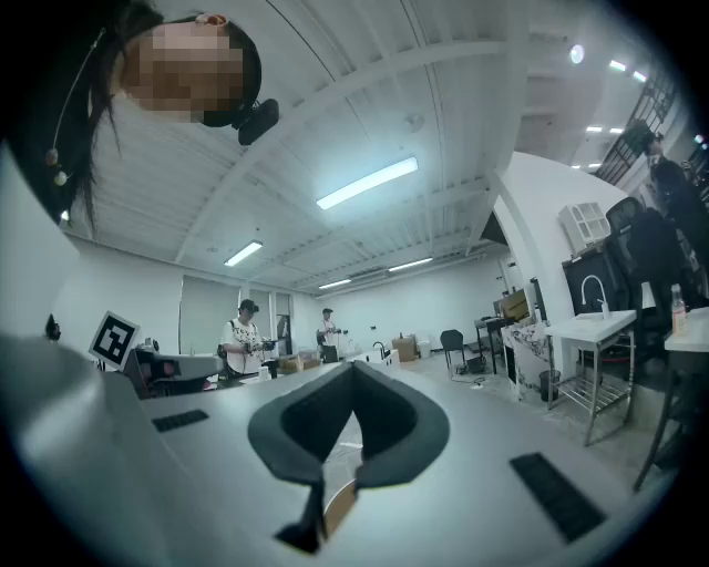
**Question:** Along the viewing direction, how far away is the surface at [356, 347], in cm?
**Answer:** 496.9 cm

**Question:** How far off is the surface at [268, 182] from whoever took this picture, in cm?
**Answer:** 171.8 cm

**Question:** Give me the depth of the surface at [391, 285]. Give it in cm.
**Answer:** 492.5 cm

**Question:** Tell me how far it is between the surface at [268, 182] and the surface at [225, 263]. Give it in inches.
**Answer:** 78.1 in

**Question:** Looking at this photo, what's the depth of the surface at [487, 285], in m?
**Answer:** 3.922 m

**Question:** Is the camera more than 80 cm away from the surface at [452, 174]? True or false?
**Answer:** True

